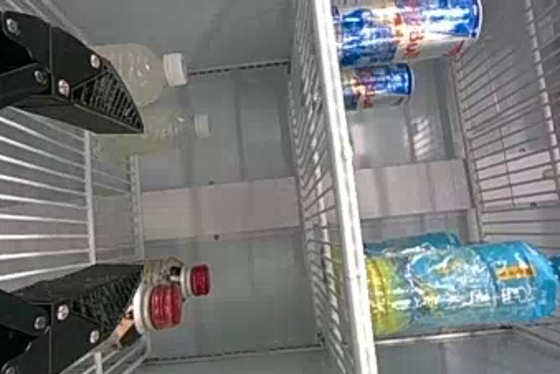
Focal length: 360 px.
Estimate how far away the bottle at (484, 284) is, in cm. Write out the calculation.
Real size ≈ 6.3 cm
Edge pixels: (481, 245), (488, 322)
Size in pixels = √((488 - 481)² + (322 - 245)²) = 77 px
Distance = focal length × real size / size in pixels = 360 × 6.3 / 77 = 29.5 cm
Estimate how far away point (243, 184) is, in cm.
60.5
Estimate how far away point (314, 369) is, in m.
0.476
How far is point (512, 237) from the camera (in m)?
0.555
